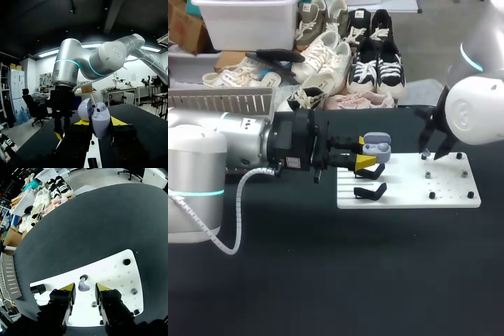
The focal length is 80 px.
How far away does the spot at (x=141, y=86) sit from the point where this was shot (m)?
2.30 m.
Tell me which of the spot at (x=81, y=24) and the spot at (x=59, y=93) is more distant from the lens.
The spot at (x=81, y=24).
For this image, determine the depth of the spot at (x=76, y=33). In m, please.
2.88 m.
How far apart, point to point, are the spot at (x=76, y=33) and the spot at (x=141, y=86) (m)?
3.31 m.
